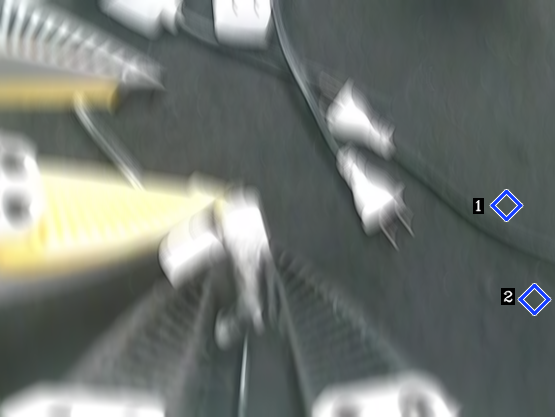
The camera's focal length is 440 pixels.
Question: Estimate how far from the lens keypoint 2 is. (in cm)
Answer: 24.4

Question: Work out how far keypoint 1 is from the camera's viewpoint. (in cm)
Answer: 25.7

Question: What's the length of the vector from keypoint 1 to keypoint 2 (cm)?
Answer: 5.4

